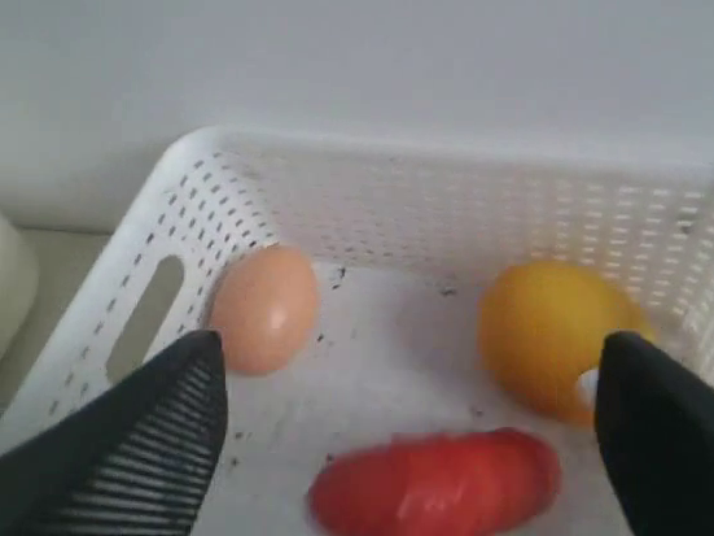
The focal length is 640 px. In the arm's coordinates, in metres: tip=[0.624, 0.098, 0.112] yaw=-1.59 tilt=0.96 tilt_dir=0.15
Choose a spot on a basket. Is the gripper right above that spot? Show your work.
Basket: at (407, 227)
Where the gripper would land: (479, 484)
Error right in the picture ≈ -0.025 m
Error up in the picture ≈ 0.099 m
Picture right, in the arm's axes = (cos(yaw), sin(yaw)) = (cos(-1.59), sin(-1.59)) = (-0.019, -1.000)
Picture up, in the arm's axes = (-sin(yaw), cos(yaw)) = (1.000, -0.019)
Move = error right * picture right + error up * picture up = -0.025 * (-0.019, -1.000) + 0.099 * (1.000, -0.019) = (0.099, 0.023) m
Target = tip + move = (0.624, 0.098) + (0.099, 0.023) = (0.723, 0.121) m
Length of the move = sqrt(0.099^2 + 0.023^2) = 0.102 m
Lined up (within 0.02 m)? 0.102 >= 0.02, so no
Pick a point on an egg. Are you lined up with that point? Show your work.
Egg: at (266, 301)
Where the gripper would land: (479, 484)
Error right in the picture ≈ -0.082 m
Error up in the picture ≈ 0.068 m
Picture right, in the arm's axes = (cos(yaw), sin(yaw)) = (cos(-1.59), sin(-1.59)) = (-0.019, -1.000)
Picture up, in the arm's axes = (-sin(yaw), cos(yaw)) = (1.000, -0.019)
Move = error right * picture right + error up * picture up = -0.082 * (-0.019, -1.000) + 0.068 * (1.000, -0.019) = (0.070, 0.081) m
Target = tip + move = (0.624, 0.098) + (0.070, 0.081) = (0.694, 0.179) m
Length of the move = sqrt(0.070^2 + 0.081^2) = 0.107 m
Lined up (within 0.02 m)? 0.107 >= 0.02, so no
